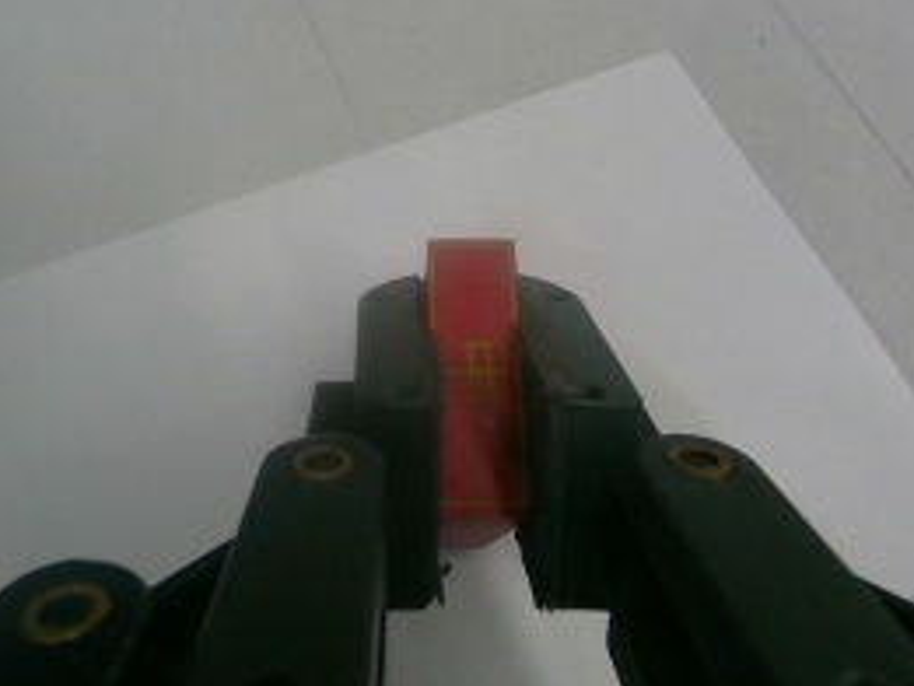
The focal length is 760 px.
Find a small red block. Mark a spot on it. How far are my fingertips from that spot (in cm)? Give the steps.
Where the fingertips would meet: pixel (454, 344), depth ≈ 11.2 cm
Small red block: pixel (478, 383), depth ≈ 9.0 cm
Ahead = object depth − fingertip depth = 9.0 − 11.2 = -2.2 cm
Right of the fingertips ≈ 0.1 cm
Down from the fingertips ≈ 0.3 cm
Straight-line distance = √(ahead² + right² + down²) = √((-2.2)² + 0.1² + 0.3²) = 2.2 cm
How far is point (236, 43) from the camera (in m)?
0.156
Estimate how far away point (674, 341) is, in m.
0.131
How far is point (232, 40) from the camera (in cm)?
15.7
